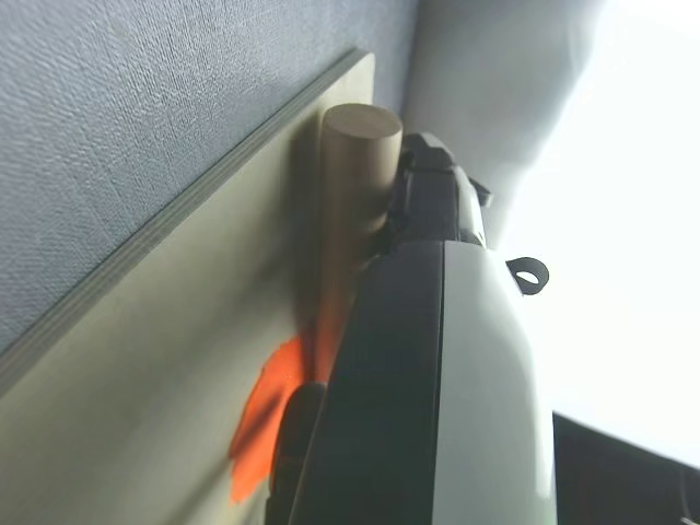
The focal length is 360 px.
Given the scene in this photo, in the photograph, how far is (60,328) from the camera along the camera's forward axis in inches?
2.54

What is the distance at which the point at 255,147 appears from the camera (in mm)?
101

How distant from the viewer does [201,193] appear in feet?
0.288

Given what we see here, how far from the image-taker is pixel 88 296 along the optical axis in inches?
2.70

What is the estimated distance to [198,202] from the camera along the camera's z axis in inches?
3.39

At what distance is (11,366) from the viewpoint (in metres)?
0.059

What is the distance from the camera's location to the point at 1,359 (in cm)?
5.9
